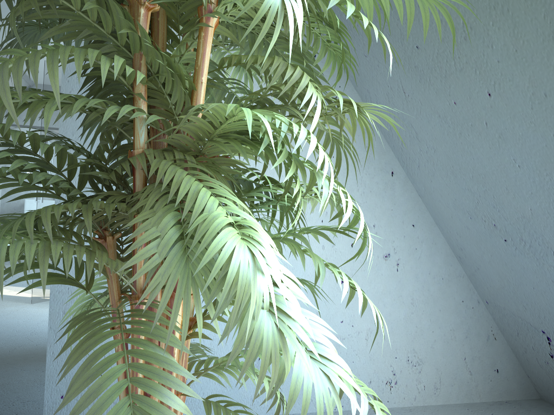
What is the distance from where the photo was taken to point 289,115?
93 cm

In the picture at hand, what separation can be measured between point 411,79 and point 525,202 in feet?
1.89

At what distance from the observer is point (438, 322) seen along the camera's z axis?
221 centimetres

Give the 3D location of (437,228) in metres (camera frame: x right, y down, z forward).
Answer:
(0.74, 0.10, 2.21)

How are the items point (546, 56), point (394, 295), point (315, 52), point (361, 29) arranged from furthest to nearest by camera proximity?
point (394, 295)
point (361, 29)
point (546, 56)
point (315, 52)

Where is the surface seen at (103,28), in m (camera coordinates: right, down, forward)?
(-0.29, -0.30, 0.80)

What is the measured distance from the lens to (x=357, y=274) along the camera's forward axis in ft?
6.91

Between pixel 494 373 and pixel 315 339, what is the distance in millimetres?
1991

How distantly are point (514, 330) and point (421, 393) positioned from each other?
1.66ft

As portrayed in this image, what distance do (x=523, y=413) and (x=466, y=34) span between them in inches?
67.6

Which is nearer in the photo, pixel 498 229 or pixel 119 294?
pixel 119 294

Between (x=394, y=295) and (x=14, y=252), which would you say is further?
(x=394, y=295)

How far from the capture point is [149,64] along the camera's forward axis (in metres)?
0.81

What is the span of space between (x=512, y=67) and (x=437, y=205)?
0.87 m

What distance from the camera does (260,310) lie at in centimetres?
58

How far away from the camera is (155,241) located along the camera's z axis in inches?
24.3

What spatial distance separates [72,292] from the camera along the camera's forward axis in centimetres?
181

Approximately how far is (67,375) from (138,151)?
1.36 m

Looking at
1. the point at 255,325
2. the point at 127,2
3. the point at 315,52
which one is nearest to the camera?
the point at 255,325

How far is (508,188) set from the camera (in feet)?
5.34

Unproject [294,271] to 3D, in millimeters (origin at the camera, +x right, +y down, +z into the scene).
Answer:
(75, 272, 2036)

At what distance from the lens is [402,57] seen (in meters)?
1.69
